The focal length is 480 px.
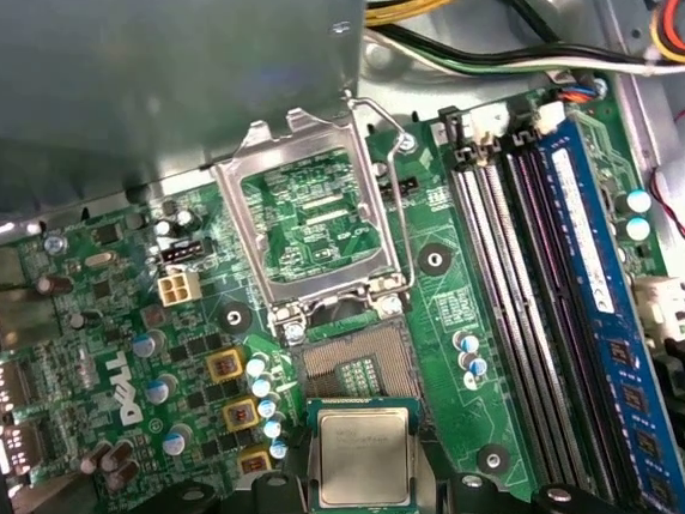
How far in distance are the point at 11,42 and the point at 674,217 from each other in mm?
202

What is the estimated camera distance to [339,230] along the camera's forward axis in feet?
0.561

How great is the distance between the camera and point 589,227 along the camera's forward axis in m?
0.146

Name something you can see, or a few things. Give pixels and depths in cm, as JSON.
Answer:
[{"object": "cpu", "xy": [364, 455], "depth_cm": 15.1}]

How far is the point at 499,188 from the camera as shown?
0.546 ft

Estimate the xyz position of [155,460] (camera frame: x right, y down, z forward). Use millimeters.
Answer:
(-68, 74, 169)

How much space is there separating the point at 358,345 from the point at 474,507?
0.076 meters

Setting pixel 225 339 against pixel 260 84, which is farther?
pixel 225 339

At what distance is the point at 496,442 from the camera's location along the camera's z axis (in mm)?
169

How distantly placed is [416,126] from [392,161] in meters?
0.019

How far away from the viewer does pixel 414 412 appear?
0.154 m

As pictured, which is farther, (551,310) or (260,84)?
(551,310)

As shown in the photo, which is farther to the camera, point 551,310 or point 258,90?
point 551,310

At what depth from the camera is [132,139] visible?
13.3cm

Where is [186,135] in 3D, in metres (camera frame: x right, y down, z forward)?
(-0.047, -0.037, 0.143)

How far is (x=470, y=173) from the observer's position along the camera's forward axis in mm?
165

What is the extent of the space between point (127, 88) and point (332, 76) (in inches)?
2.10

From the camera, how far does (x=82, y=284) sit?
0.171 m
